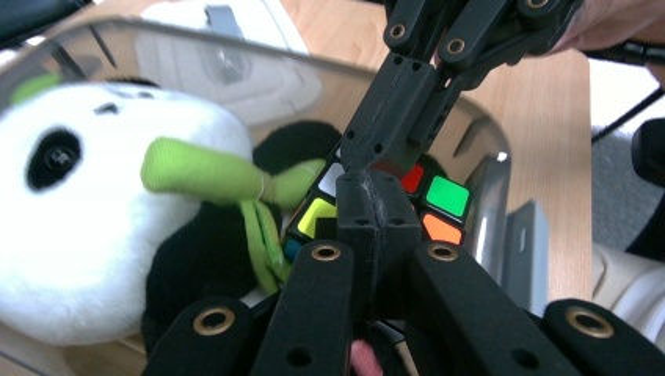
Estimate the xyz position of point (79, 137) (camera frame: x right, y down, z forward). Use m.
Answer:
(-0.101, -0.021, 0.135)

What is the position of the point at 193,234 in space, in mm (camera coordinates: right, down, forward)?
(-53, 18, 131)

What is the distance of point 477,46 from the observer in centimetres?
9.7

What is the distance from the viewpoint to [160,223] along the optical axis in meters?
0.131

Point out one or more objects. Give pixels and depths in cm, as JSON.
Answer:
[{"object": "panda", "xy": [71, 242], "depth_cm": 11.9}, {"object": "box", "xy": [480, 143], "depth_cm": 15.2}]

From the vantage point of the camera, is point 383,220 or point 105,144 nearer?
point 383,220

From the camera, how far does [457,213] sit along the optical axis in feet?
0.337

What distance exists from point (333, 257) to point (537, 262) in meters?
0.114

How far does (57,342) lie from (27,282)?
0.031m

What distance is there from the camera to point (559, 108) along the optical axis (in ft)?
1.096

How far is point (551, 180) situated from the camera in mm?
288

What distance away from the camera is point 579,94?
13.55 inches

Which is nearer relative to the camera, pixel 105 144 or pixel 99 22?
pixel 105 144

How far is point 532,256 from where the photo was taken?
141 mm

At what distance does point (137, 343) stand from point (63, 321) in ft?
0.349

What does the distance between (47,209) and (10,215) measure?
0.039 ft

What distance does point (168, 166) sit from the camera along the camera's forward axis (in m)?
0.103

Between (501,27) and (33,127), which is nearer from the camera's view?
(501,27)
